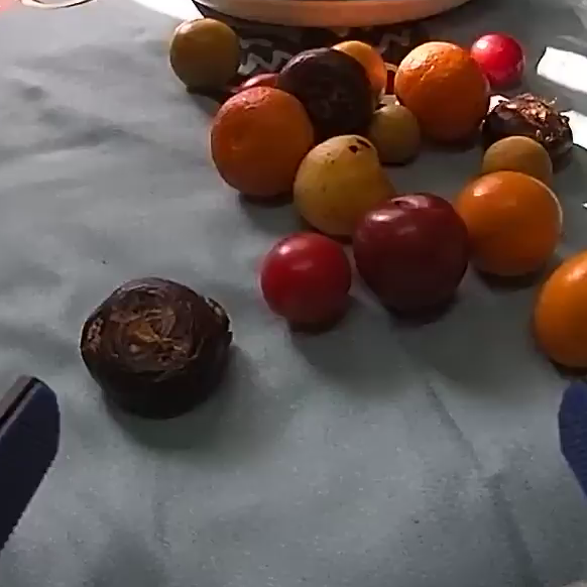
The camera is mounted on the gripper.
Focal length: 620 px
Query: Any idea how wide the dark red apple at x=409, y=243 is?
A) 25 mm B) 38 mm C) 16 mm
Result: B) 38 mm
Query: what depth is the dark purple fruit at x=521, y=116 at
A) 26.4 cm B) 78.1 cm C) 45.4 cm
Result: A) 26.4 cm
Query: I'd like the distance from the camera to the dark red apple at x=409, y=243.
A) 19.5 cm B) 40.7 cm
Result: A) 19.5 cm
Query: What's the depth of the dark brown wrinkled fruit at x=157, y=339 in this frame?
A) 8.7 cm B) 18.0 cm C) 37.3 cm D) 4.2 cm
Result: B) 18.0 cm
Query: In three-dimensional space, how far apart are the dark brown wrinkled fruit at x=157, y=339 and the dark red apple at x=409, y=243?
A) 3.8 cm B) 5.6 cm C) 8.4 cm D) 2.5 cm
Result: C) 8.4 cm
